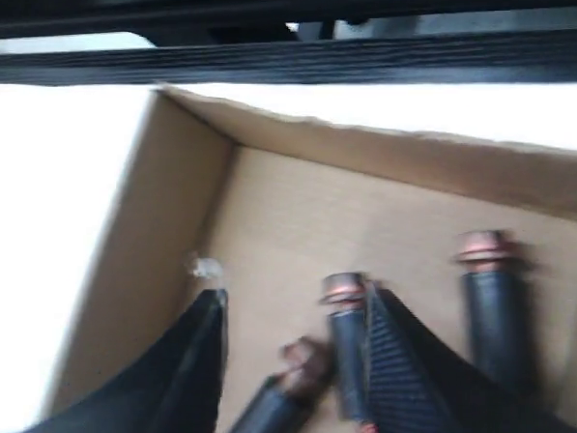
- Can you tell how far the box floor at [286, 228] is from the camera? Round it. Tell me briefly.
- 19 centimeters or so.
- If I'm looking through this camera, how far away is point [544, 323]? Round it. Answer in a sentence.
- It's roughly 15 centimeters from the lens.
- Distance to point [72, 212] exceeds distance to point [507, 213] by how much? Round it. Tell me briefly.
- Just about 9 centimeters.
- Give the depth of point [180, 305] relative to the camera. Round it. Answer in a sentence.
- The camera is 20 centimeters from point [180, 305].
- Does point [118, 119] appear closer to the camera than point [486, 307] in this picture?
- no
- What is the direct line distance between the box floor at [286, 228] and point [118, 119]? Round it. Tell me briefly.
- Approximately 12 centimeters.
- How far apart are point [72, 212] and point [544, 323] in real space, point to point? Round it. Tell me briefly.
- About 22 centimeters, straight-line.
